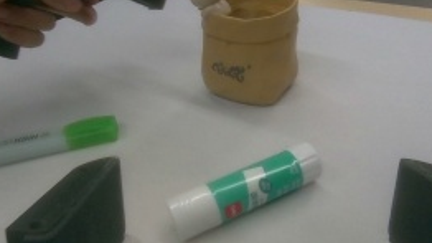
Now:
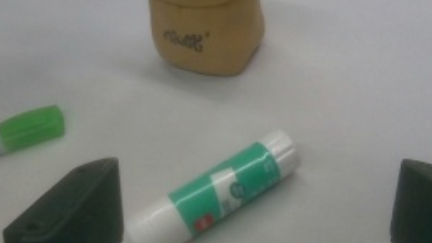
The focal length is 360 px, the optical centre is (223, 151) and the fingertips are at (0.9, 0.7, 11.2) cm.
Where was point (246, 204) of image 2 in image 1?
[271, 202]
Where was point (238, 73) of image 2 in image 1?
[271, 104]
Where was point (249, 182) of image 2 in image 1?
[276, 180]
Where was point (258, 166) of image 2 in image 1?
[284, 170]
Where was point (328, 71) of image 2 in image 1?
[351, 107]
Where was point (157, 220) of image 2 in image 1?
[196, 203]
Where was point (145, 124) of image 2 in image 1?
[188, 137]
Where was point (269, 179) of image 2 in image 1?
[293, 181]
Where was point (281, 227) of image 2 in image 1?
[300, 223]
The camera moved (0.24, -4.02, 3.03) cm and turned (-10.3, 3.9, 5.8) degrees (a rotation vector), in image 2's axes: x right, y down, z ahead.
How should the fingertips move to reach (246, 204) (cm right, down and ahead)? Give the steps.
Match in image 1: (271, 202)
Lens distortion: small
With the camera's turn undone = (271, 202) rotated by (10.3, -3.9, -5.8) degrees = (248, 133)
Shift in y = 133 - 204 = -71 px
Pixels from centre = 133 - 151 = -18 px
Depth = (focal length × move down - pixels from centre × move ahead) / shift = (360 × (-4.02) - (-18) × 3.03) / (-71) = (-1447.2 - (-54.54)) / (-71) = -1392.66 / (-71) = 19.6 cm
Right of the camera = (x - centre x) × depth / focal length = (246 - 223) × 19.6 / 360 = 1.3 cm
Down from the camera = (y - centre y) × depth / focal length = (204 - 151) × 19.6 / 360 = 2.9 cm
Offset = (right, down, depth) - fingertips = (1.3, 2.9, 19.6) - (0.9, 0.7, 11.2) = (0.4, 2.2, 8.4) cm
Between the fingers? no
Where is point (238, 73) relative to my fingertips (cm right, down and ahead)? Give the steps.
Match in image 1: (271, 104)
Lens distortion: small
With the camera's turn undone = (271, 104) rotated by (10.3, -3.9, -5.8) degrees = (239, 33)
Shift in y = 33 - 73 = -40 px
Pixels from centre = 33 - 151 = -118 px
Depth = (focal length × move down - pixels from centre × move ahead) / shift = (360 × (-4.02) - (-118) × 3.03) / (-40) = (-1447.2 - (-357.54)) / (-40) = -1089.66 / (-40) = 27.2 cm
Right of the camera = (x - centre x) × depth / focal length = (238 - 223) × 27.2 / 360 = 1.1 cm
Down from the camera = (y - centre y) × depth / focal length = (73 - 151) × 27.2 / 360 = -5.9 cm
Offset = (right, down, depth) - fingertips = (1.1, -5.9, 27.2) - (0.9, 0.7, 11.2) = (0.2, -6.6, 16.0) cm
Between the fingers? no
